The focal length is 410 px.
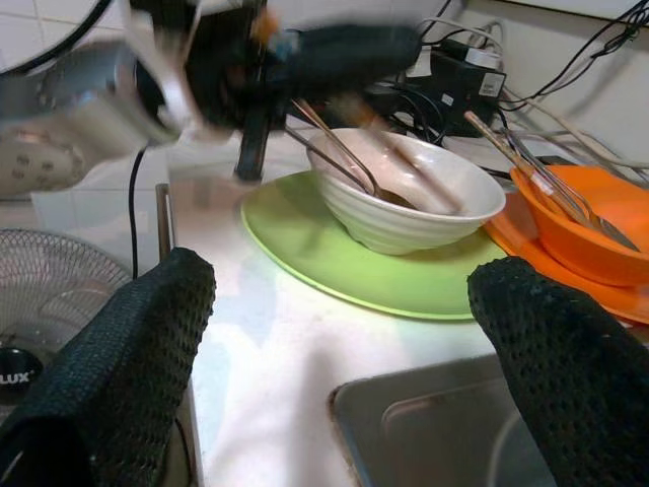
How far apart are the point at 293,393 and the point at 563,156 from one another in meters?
0.562

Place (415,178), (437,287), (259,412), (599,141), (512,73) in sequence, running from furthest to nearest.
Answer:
1. (512,73)
2. (599,141)
3. (415,178)
4. (437,287)
5. (259,412)

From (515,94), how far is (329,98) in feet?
1.903

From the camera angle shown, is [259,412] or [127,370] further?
[259,412]

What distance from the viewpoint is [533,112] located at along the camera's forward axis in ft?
2.094

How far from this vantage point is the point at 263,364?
0.733 feet

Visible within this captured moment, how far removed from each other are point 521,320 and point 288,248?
234mm

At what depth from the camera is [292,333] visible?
0.246 meters

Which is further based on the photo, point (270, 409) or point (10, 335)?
point (10, 335)

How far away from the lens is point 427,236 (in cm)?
28.2

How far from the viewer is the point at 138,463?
64 mm

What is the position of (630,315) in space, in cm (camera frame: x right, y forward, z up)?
(23.4, 30.9, -5.7)

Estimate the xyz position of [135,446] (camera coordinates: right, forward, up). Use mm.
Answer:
(-30, 63, -32)

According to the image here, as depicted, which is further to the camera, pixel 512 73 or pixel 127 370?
pixel 512 73

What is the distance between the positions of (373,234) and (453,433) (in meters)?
0.139

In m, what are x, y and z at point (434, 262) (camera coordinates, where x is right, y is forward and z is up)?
(0.088, 0.325, -0.018)

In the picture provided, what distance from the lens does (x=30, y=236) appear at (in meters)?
0.770

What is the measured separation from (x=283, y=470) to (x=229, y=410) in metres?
0.039

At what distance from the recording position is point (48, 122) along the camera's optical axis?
0.222 meters

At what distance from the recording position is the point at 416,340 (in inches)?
10.23

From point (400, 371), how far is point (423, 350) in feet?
0.089

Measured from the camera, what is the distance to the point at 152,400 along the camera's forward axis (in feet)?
0.223

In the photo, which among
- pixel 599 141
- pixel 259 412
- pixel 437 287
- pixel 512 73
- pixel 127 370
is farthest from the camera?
pixel 512 73
